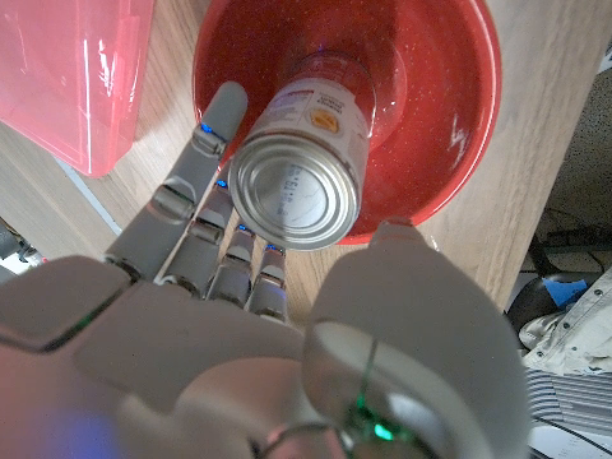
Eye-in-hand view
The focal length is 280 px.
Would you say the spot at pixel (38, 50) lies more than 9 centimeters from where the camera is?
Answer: Yes
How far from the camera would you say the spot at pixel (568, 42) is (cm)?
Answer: 16.6
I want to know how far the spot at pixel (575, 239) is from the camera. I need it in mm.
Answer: 1276
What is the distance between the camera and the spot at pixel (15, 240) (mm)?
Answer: 678
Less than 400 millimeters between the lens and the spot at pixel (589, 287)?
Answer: No
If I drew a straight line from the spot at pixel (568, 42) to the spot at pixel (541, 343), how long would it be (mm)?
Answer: 998
